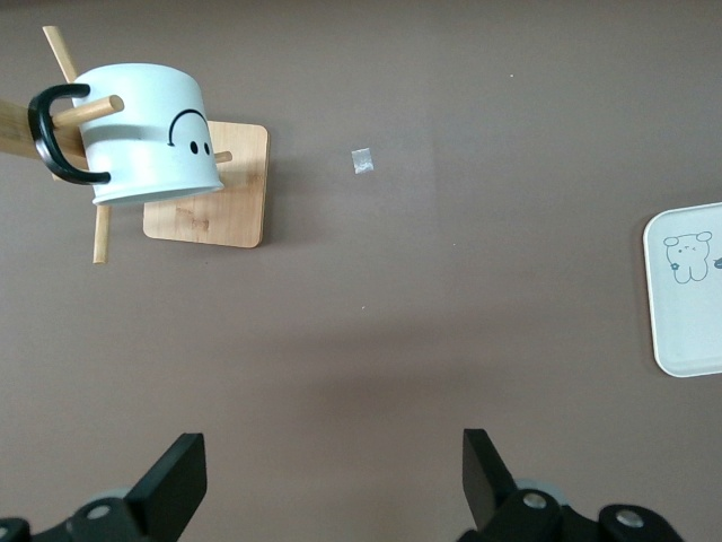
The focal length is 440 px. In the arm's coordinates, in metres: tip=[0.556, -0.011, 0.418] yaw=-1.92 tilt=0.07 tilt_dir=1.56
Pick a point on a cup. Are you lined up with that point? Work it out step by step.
Cup: at (149, 151)
Spot straight below the gripper: (378, 286)
Gap right in the picture: about -0.147 m
Gap up in the picture: about 0.135 m
Picture right, in the arm's axes = (cos(yaw), sin(yaw)) = (cos(-1.92), sin(-1.92)) = (-0.342, -0.940)
Picture up, in the arm's axes = (-sin(yaw), cos(yaw)) = (0.940, -0.342)
Move = gap right * picture right + gap up * picture up = -0.147 * (-0.342, -0.940) + 0.135 * (0.940, -0.342) = (0.177, 0.092) m
Goal = tip + move = (0.556, -0.011) + (0.177, 0.092) = (0.733, 0.081) m
Distance to move = sqrt(0.177^2 + 0.092^2) = 0.199 m
Lined up (within 0.02 m)? 0.199 >= 0.02, so no
